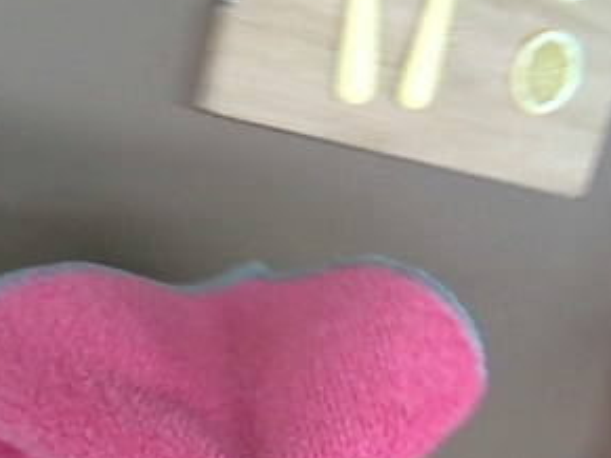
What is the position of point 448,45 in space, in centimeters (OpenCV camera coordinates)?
(9.5, -12.1, 55.3)

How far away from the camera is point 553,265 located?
0.683 metres

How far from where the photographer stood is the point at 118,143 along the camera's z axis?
18.32 inches

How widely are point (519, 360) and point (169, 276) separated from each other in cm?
34.1

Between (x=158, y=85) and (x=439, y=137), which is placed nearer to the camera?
(x=158, y=85)

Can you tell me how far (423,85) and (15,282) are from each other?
40.4cm

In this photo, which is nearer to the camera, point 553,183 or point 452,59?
point 452,59

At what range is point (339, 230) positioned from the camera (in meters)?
0.560

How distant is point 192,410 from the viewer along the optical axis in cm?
16.6

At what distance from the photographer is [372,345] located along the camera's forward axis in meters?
0.180

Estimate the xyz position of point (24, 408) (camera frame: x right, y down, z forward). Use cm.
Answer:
(-5.8, 3.7, 16.5)

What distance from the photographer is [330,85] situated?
51.8 centimetres

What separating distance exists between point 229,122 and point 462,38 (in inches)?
6.87

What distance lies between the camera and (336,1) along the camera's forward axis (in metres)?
0.502

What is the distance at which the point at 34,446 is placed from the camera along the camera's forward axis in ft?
0.534

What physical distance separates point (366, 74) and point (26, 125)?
8.34 inches

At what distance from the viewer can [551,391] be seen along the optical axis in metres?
0.733

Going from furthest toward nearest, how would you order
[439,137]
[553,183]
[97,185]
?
[553,183] > [439,137] > [97,185]

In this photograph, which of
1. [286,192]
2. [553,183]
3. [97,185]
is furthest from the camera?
[553,183]

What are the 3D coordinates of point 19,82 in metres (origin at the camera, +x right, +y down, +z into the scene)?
(-0.149, -0.076, 0.429)

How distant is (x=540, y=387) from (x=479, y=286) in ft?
0.475

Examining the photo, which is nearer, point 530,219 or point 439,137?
point 439,137
